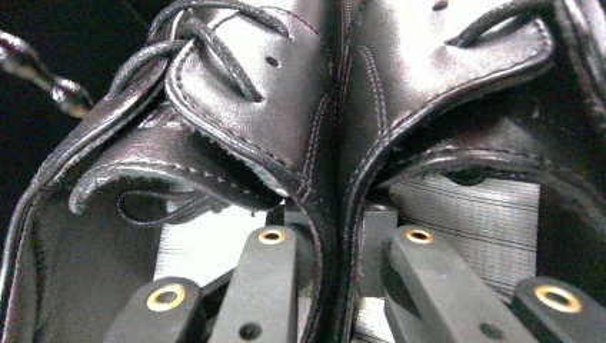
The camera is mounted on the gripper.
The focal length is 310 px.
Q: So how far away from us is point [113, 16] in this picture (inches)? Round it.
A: 38 inches
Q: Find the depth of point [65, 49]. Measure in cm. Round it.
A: 85 centimeters
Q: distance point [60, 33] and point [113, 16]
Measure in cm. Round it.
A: 18 centimeters
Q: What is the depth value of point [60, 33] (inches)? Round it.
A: 33 inches
